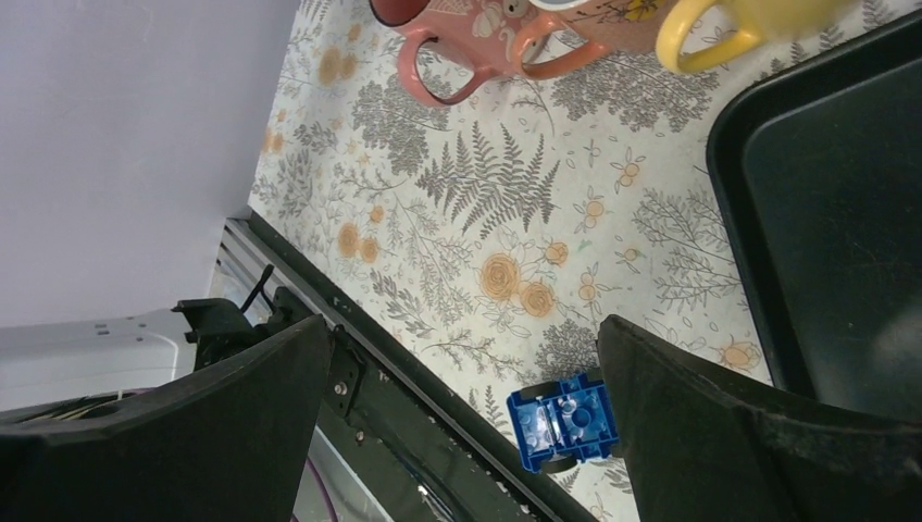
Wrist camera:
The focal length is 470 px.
If a pan meant to centre the black tray seen at (814, 146) went the wrong way, which edge of the view would the black tray seen at (814, 146) drift toward, left or right? right
For someone facing the lens head-on, which arm, left or right, would have to reach across their body to touch the black tray seen at (814, 146)? right
